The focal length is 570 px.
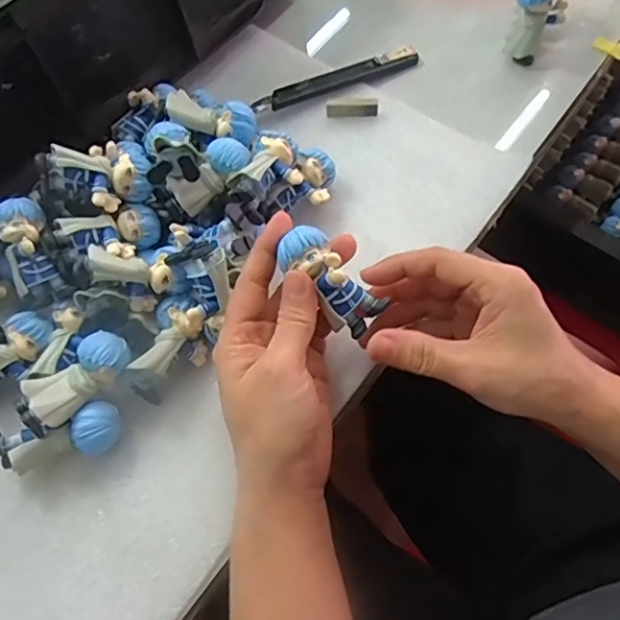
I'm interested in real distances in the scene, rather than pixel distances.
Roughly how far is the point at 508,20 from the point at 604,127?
25.7cm

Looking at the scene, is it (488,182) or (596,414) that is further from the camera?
(488,182)

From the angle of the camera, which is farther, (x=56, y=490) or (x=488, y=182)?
(x=488, y=182)

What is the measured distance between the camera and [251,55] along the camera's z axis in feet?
1.47

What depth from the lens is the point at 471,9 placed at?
467 millimetres

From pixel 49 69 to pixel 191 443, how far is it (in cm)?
24.9

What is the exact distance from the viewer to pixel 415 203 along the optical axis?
1.234 ft

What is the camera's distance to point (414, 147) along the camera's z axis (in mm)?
399

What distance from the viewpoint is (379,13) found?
1.554ft

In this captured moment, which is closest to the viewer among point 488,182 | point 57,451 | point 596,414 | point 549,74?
point 596,414

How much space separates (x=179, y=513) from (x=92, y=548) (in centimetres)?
4.7

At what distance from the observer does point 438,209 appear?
371 mm

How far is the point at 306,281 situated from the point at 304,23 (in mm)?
301

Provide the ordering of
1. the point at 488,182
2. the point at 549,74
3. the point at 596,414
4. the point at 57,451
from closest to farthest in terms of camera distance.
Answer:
the point at 596,414
the point at 57,451
the point at 488,182
the point at 549,74

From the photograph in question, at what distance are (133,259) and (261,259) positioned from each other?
0.08 meters

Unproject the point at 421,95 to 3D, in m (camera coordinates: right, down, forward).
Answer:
(0.084, -0.162, 0.426)

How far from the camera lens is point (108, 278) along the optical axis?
1.044 ft

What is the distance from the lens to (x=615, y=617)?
32.9 centimetres

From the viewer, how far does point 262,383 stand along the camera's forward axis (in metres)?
0.26

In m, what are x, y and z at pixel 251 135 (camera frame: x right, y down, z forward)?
(-0.038, -0.114, 0.372)

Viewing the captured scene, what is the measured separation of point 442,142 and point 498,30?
5.03 inches

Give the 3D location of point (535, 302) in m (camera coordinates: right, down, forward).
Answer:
(0.110, -0.004, 0.276)

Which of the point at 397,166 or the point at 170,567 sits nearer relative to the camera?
the point at 170,567
